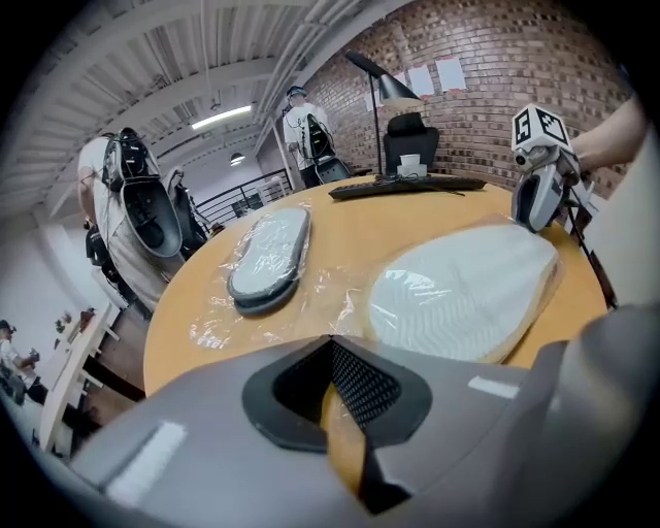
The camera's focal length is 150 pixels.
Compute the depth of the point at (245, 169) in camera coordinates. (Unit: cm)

Around 445.7 cm.

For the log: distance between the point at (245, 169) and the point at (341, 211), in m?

Around 5.877 m.

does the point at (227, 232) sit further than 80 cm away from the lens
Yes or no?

No

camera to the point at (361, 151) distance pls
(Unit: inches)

Estimated at 75.4 in.

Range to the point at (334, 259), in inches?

8.1 in.

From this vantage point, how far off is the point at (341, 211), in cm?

Around 35.1 cm.

